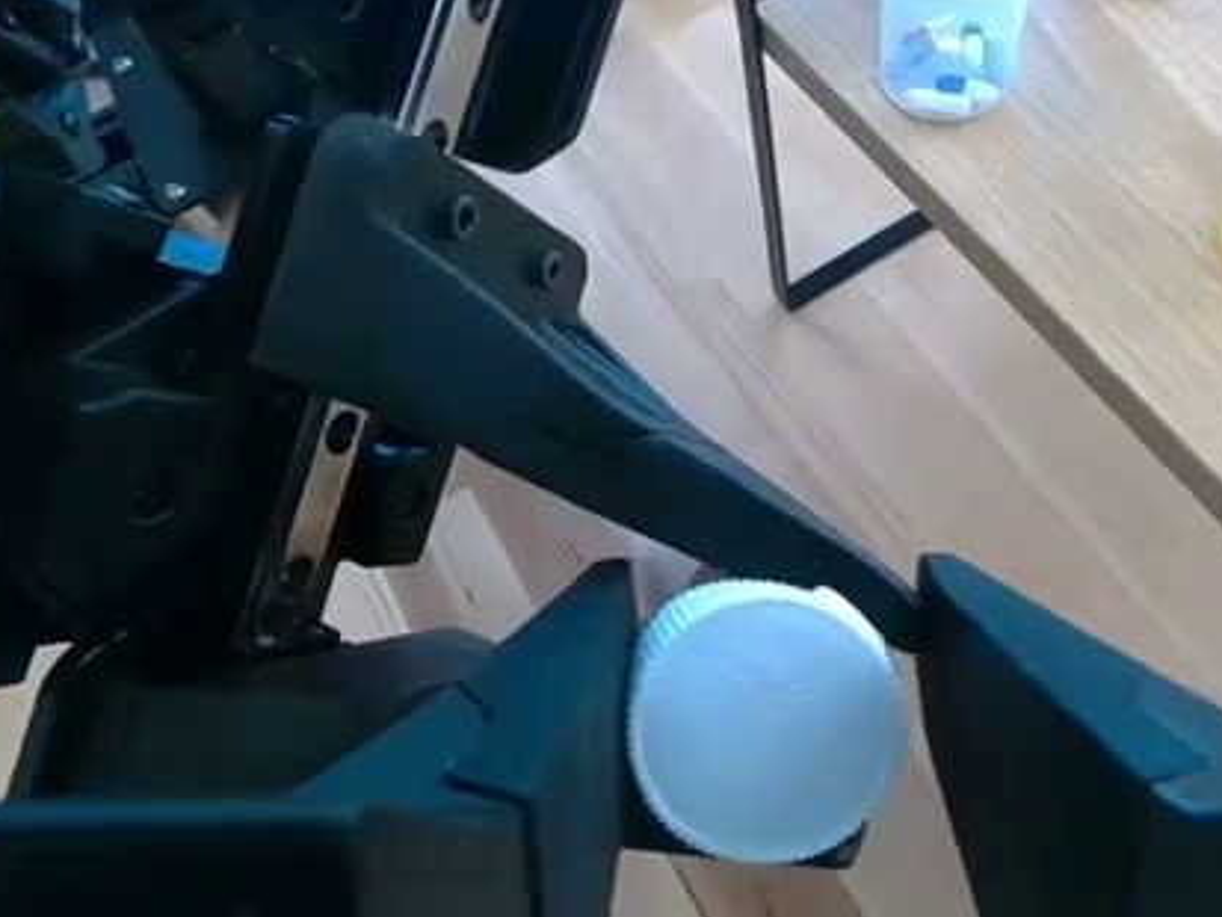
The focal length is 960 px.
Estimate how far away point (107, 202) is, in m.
0.096
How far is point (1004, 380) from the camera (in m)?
0.369
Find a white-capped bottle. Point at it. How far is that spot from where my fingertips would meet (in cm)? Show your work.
Where the fingertips would meet: at (785, 594), depth ≈ 10.9 cm
White-capped bottle: at (761, 720), depth ≈ 8.8 cm
Ahead = object depth − fingertip depth = 8.8 − 10.9 = -2.1 cm
Right of the fingertips ≈ -0.4 cm
Down from the fingertips ≈ 0.8 cm
Total distance = √(ahead² + right² + down²) = √((-2.1)² + (-0.4)² + 0.8²) = 2.3 cm
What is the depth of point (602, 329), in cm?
40.4
